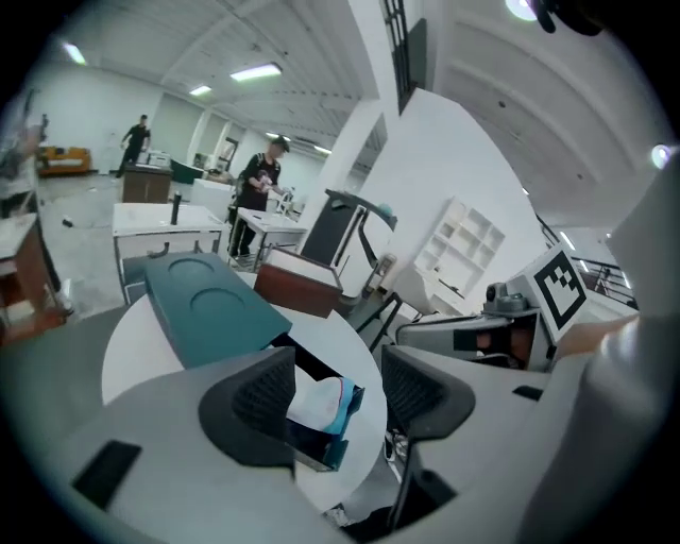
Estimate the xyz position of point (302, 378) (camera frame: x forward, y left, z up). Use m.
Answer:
(0.197, 0.053, -0.151)

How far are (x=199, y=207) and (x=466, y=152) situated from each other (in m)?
3.820

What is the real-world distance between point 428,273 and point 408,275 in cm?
141.9

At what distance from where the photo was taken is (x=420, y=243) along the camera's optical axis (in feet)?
8.352

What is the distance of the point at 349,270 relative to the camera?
1505 millimetres

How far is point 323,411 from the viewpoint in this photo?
18.3cm

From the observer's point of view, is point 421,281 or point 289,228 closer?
point 421,281

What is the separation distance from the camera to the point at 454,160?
83.13 inches

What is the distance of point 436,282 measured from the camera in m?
2.114

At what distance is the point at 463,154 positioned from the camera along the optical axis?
2.026 meters

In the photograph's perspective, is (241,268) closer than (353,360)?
No

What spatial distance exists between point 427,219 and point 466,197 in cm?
80.3

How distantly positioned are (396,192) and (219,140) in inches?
249.74

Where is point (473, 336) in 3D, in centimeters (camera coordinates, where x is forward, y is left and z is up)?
(11.1, -11.5, -5.7)

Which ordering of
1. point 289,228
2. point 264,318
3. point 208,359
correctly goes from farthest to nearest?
1. point 289,228
2. point 264,318
3. point 208,359

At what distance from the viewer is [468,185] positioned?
2106 millimetres

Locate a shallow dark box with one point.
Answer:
[309, 454]

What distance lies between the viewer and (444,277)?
2.431m
